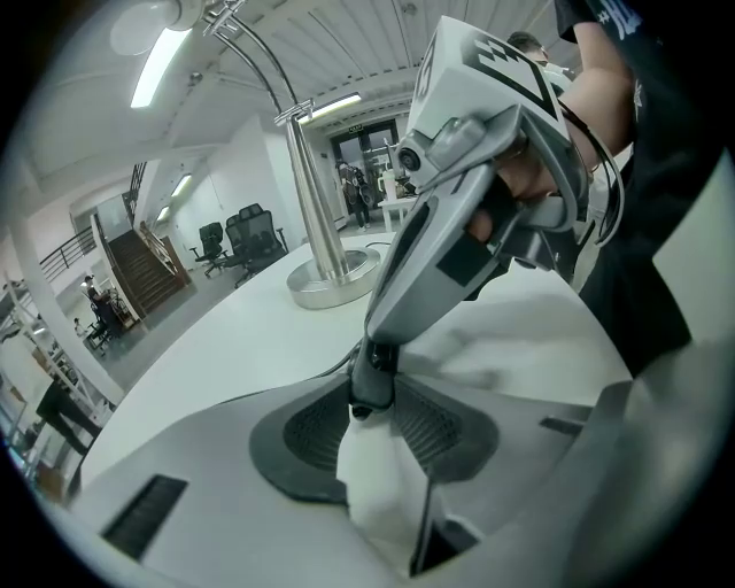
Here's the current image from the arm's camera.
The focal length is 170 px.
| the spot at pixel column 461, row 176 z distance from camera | 9 cm |
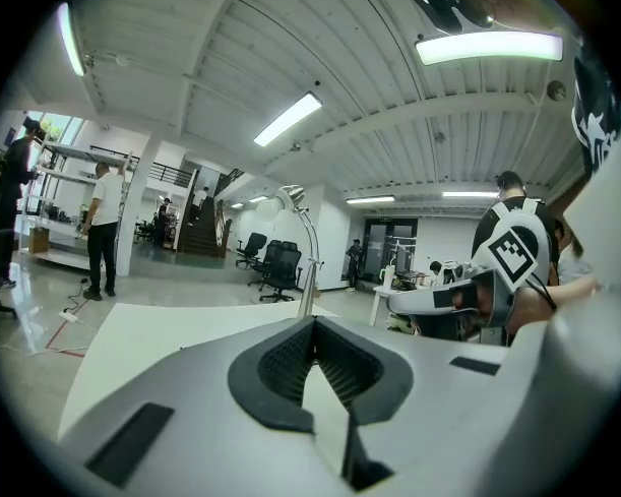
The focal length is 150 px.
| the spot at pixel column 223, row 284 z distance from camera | 300 cm |
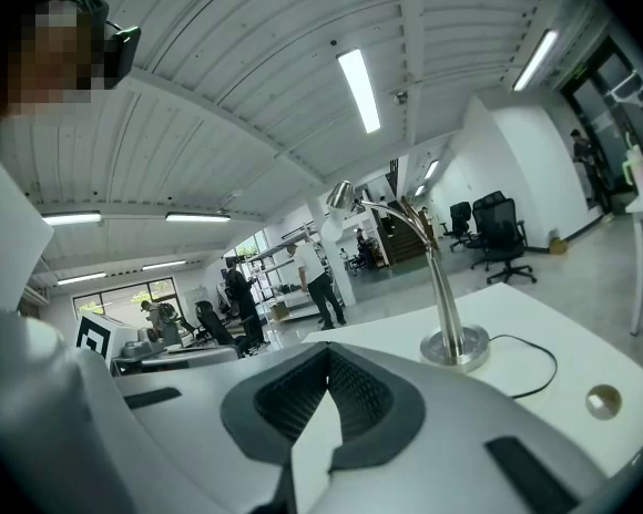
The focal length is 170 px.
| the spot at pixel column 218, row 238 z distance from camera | 460 cm |
